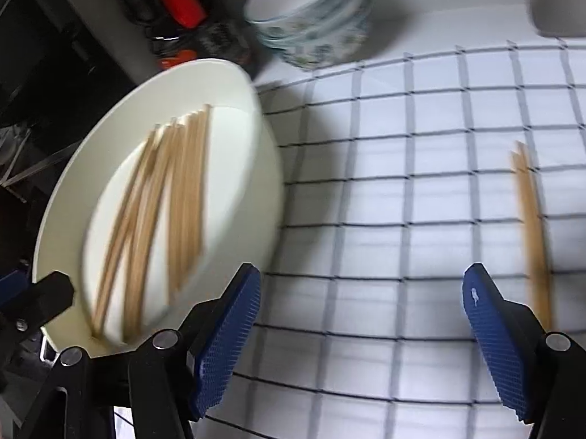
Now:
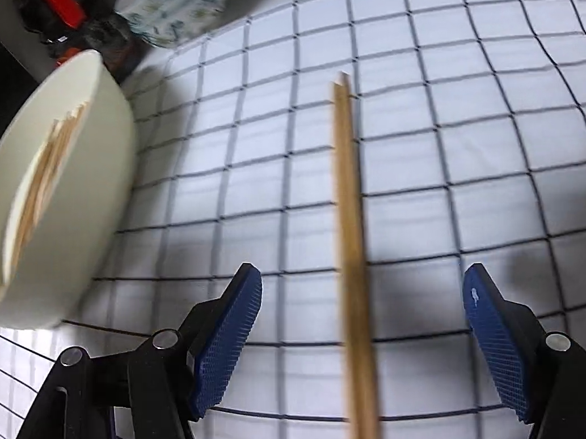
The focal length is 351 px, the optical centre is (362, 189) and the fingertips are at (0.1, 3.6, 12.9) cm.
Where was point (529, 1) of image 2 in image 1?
out of view
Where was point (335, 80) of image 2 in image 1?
[512, 148]
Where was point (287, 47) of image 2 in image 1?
[455, 100]
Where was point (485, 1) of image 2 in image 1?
out of view
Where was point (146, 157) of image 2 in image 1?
[293, 191]
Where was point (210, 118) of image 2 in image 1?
[372, 162]
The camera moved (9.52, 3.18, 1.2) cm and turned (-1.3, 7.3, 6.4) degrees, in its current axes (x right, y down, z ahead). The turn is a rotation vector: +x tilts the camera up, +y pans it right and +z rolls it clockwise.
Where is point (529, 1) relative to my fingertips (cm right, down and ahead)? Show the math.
Match in image 1: out of view, so can't triangulate
Depth ≈ 23.3 cm
Right of the camera ≈ 13.7 cm
Down from the camera ≈ -15.4 cm
Offset = (right, down, depth) - fingertips = (13.7, -15.4, 23.3) - (0.1, 3.6, 12.9) = (13.6, -19.0, 10.4) cm
Between the fingers? no
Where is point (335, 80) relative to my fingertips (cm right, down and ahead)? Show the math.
Match in image 1: (512, 148)
Lens distortion: too large to triangulate
Depth ≈ 24.5 cm
Right of the camera ≈ -1.9 cm
Down from the camera ≈ -7.9 cm
Offset = (right, down, depth) - fingertips = (-1.9, -7.9, 24.5) - (0.1, 3.6, 12.9) = (-2.0, -11.5, 11.6) cm
Between the fingers? no
